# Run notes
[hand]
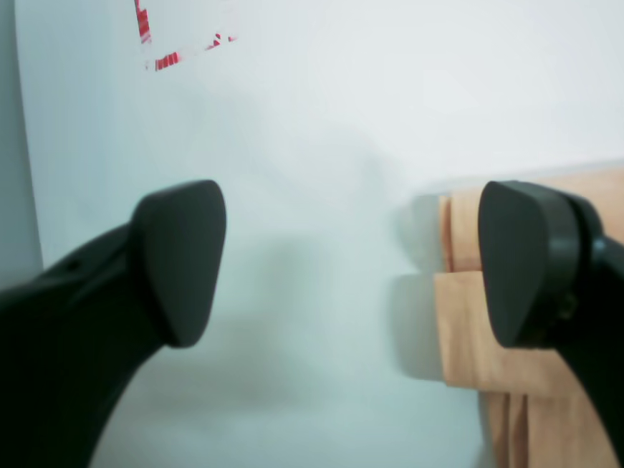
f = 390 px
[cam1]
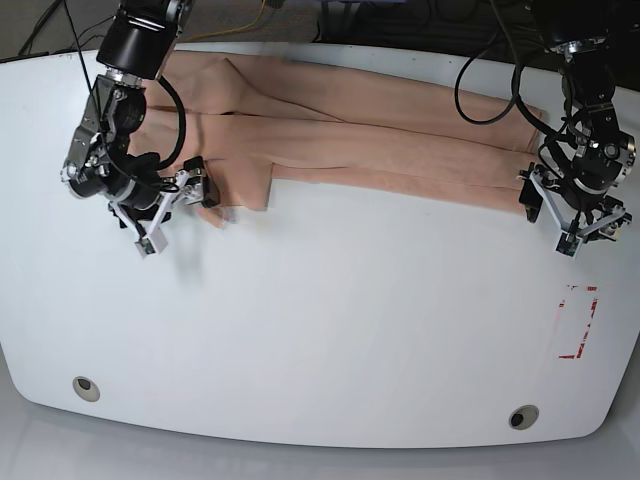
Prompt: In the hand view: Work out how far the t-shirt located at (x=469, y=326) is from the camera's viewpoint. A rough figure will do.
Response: Close to 0.17 m.

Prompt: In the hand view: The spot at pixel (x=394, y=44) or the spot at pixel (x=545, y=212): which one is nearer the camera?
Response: The nearer one is the spot at pixel (x=545, y=212).

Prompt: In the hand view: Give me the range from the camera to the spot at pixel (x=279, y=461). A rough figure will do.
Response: It's 0.25 m away.

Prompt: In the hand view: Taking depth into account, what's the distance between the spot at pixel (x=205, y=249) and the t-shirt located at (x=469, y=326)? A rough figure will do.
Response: Just about 0.12 m.

